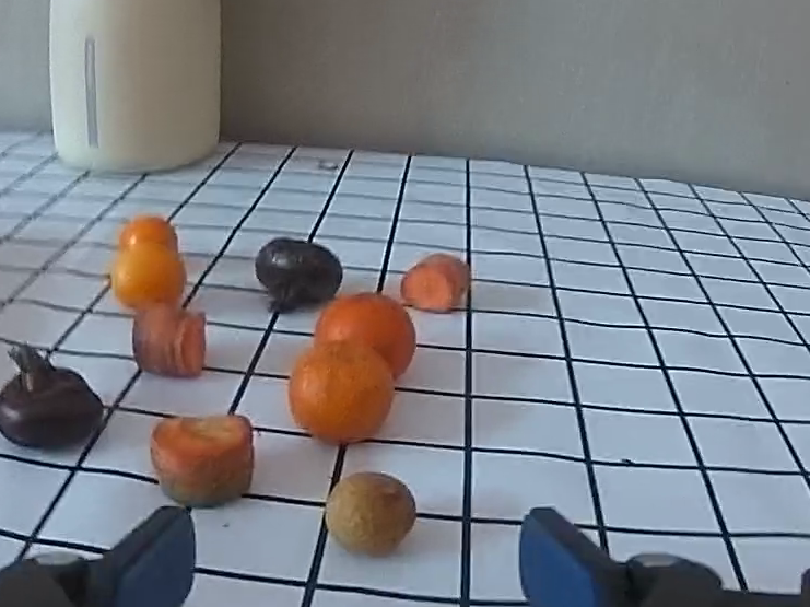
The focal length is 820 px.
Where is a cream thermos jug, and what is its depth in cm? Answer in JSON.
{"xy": [136, 49], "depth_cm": 53.9}
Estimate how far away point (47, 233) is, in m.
0.482
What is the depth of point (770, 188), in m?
0.649
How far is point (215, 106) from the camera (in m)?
0.613
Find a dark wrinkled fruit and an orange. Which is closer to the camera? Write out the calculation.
Dark wrinkled fruit: pixel (300, 276), depth ~ 39.5 cm
Orange: pixel (341, 384), depth ~ 29.6 cm
Depths: 29.6 < 39.5
Answer: orange
